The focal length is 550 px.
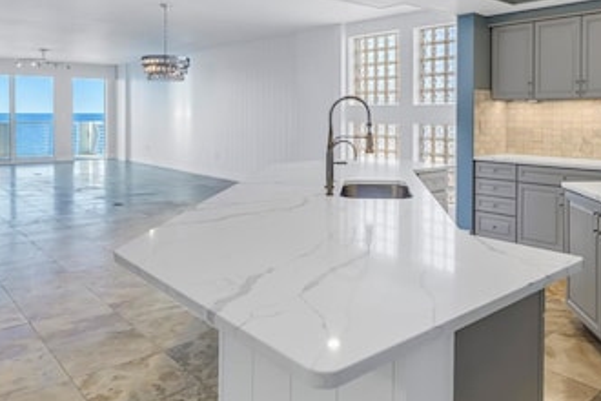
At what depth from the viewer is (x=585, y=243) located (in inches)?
117

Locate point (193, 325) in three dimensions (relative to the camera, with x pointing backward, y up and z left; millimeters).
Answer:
(-3662, -779, 652)

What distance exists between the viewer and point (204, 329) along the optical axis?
11.9 feet

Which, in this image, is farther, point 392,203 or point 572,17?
point 572,17

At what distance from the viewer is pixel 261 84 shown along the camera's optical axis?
383 inches

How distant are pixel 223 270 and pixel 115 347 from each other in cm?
214

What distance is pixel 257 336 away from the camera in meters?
1.07

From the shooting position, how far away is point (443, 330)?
1.10 m

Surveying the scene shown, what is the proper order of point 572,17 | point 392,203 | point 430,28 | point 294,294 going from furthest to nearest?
point 430,28 > point 572,17 > point 392,203 > point 294,294

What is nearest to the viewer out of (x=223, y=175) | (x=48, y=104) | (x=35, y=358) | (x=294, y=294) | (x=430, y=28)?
(x=294, y=294)

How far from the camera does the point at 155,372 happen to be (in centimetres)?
303

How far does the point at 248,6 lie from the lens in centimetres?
682

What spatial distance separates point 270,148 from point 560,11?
18.5ft

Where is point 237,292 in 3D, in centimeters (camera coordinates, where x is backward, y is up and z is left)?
(-132, -21, 14)

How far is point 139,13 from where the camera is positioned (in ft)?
24.4

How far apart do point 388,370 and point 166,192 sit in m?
8.45

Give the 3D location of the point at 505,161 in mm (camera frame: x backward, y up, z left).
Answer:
(-5212, 383, -2010)

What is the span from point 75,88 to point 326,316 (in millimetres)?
15084

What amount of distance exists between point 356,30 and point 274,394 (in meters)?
6.83

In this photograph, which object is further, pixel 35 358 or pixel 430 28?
pixel 430 28

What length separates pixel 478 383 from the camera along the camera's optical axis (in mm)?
1366

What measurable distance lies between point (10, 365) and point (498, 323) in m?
2.74

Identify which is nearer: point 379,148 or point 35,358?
point 35,358
